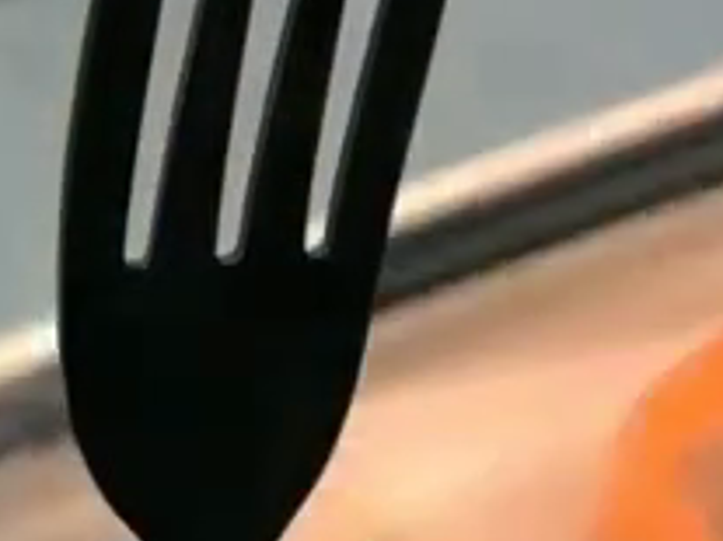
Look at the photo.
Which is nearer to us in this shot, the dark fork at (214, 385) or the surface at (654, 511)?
Should be the dark fork at (214, 385).
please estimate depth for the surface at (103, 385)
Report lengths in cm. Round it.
It's 9 centimeters away.
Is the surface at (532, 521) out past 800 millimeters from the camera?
No
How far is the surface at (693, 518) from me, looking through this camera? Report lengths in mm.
Roughly 351 millimeters from the viewpoint.
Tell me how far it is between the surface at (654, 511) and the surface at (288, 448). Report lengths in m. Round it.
~0.28 meters
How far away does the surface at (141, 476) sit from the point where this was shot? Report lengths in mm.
I'd say 91 millimeters.
